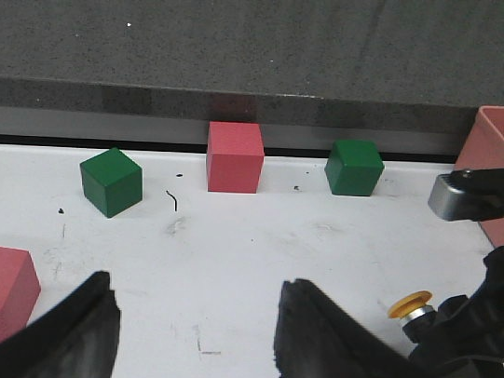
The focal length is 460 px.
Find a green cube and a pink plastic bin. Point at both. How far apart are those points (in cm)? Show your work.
Green cube: at (111, 176), depth ≈ 47.8 cm
Pink plastic bin: at (482, 153), depth ≈ 53.1 cm
Gap in the image plane ≈ 41.8 cm
Depth gap = 53.1 - 47.8 = 5.3 cm
Distance = sqrt(gap in the image plane^2 + depth gap^2) = sqrt(41.8^2 + 5.3^2) = 42.1 cm
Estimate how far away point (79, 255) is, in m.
0.46
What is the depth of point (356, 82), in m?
0.57
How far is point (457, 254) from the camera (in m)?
0.51
